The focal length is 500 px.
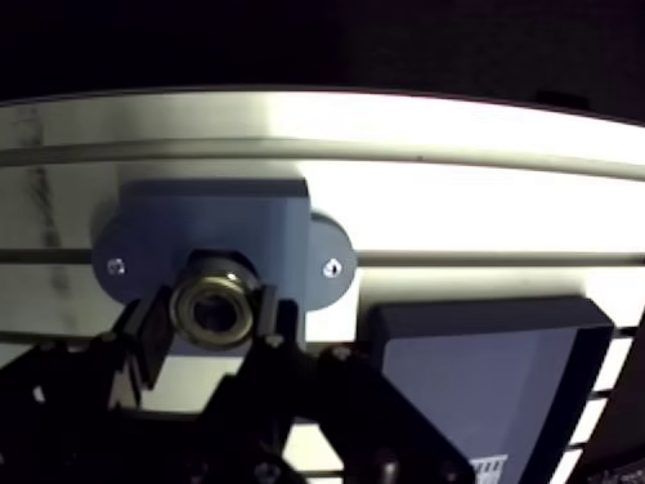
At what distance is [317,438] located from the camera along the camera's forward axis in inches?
10.63

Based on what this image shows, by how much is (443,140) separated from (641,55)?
1.343 m

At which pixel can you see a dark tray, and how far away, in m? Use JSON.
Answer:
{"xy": [482, 368], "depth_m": 0.250}

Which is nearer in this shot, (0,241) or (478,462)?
(0,241)

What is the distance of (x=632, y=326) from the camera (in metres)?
0.259

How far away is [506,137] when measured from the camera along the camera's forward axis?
20.7cm

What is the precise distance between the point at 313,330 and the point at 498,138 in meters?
0.126

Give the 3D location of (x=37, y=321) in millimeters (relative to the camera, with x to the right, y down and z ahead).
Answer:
(-149, 41, 225)

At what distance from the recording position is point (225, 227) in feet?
0.618

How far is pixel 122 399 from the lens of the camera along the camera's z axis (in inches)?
4.51

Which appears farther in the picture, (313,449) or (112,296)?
(313,449)

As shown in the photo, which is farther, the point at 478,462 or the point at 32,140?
the point at 478,462

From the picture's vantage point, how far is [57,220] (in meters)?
0.205

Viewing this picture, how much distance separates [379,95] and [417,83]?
99.0 centimetres

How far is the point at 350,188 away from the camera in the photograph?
212mm

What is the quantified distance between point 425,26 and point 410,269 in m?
1.002

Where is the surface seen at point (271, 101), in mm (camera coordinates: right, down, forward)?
(-21, -57, 194)

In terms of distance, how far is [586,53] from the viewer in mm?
1110
